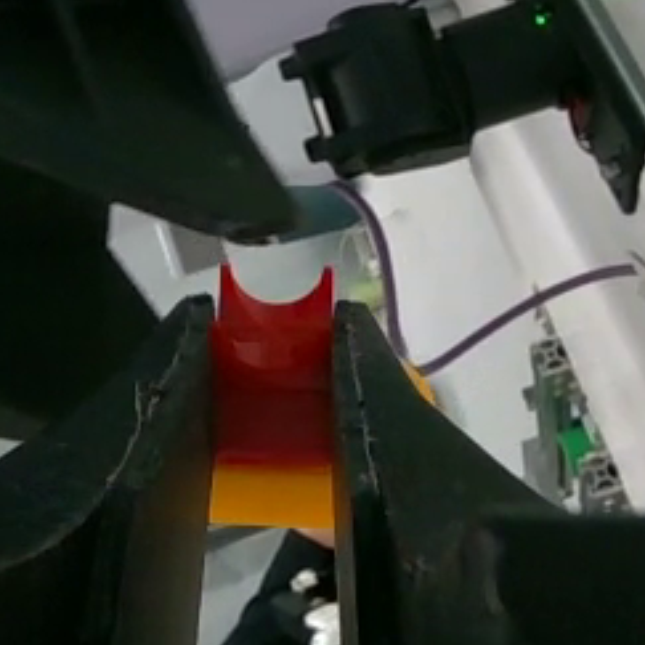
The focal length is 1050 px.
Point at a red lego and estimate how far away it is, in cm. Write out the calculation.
Position in the image: (272, 341)
Opposite edges: (272, 301), (272, 526)
Size in the image = 526 - 301 = 225 px
Physical size ~ 2.9 cm
Depth = focal length * physical size / size in the image = 1050 * 2.9 / 225 = 13.5 cm
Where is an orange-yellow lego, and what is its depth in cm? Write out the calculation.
Position in the image: (272, 489)
Opposite edges: (271, 526), (274, 300)
Size in the image = sqrt((274 - 271)**2 + (526 - 300)**2) = 226 px
Physical size ~ 2.9 cm
Depth = focal length * physical size / size in the image = 1050 * 2.9 / 226 = 13.5 cm
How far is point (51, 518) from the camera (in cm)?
7.2
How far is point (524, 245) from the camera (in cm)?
100.8
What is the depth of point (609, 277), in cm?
71.8
